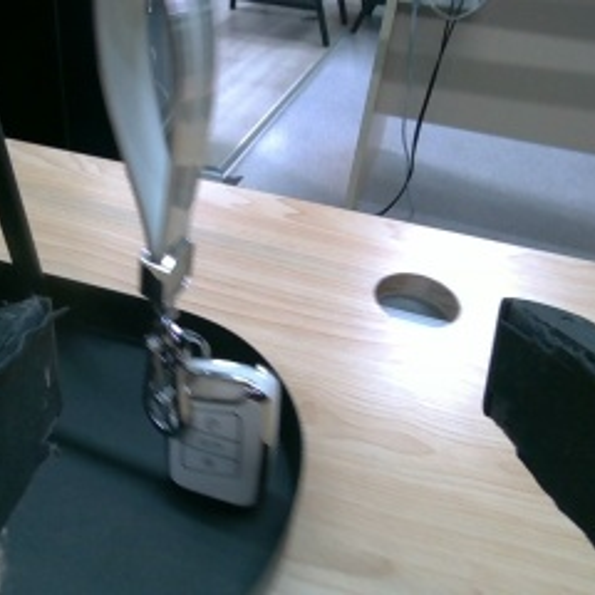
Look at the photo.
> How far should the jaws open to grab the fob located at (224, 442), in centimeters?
3.1 centimeters
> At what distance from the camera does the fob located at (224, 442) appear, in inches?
7.2 inches
